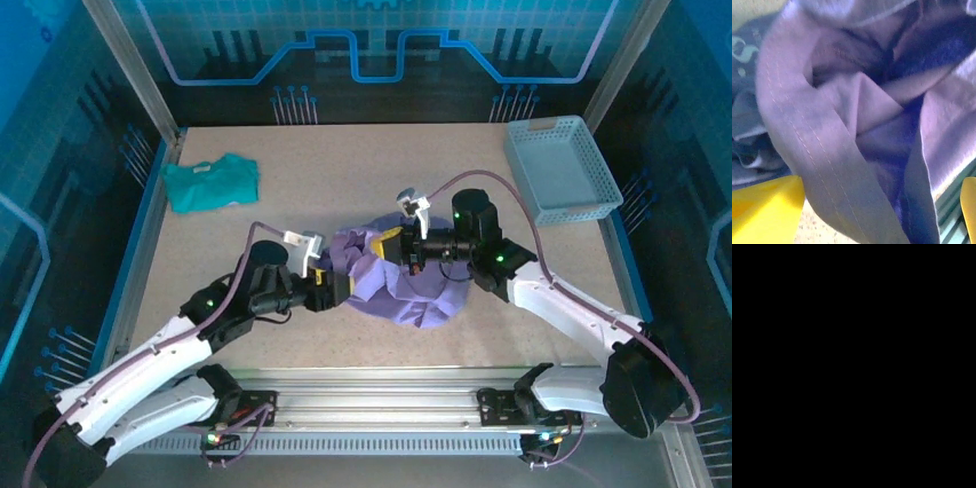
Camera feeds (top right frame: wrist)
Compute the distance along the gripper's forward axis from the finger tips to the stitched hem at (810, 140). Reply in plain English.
It's 0.006 meters.

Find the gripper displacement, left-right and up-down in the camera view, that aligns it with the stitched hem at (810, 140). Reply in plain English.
0.029 meters left and 0.019 meters up, then it's aligned.

